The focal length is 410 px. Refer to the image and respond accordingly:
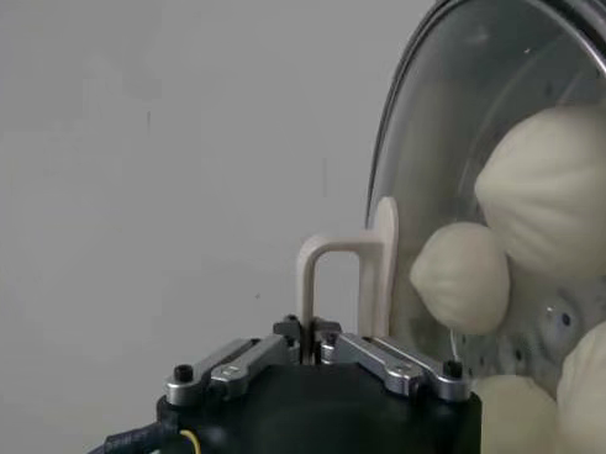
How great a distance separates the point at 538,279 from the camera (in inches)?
9.08

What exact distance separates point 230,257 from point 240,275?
0.027 metres

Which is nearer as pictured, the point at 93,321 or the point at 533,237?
the point at 533,237

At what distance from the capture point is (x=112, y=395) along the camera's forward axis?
1.720ft

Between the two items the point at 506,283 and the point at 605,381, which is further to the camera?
the point at 506,283

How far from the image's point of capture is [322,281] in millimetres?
526

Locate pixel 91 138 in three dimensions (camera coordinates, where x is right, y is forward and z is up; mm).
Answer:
(-260, 484, 108)

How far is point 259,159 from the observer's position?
50.1cm

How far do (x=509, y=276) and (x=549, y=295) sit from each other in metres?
0.030

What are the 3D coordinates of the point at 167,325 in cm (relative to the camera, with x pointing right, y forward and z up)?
(-17.7, 51.8, -12.8)

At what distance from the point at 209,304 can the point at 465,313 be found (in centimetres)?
34.6

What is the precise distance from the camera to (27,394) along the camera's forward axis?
0.519 meters

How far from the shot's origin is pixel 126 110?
0.483 meters

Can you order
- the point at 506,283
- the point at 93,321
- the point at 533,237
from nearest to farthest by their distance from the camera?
1. the point at 533,237
2. the point at 506,283
3. the point at 93,321

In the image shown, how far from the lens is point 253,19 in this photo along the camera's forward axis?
481mm

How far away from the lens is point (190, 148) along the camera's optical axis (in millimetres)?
494

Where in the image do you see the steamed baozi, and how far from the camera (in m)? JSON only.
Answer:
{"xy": [567, 185], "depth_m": 0.169}

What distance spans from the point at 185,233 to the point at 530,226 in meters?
0.408
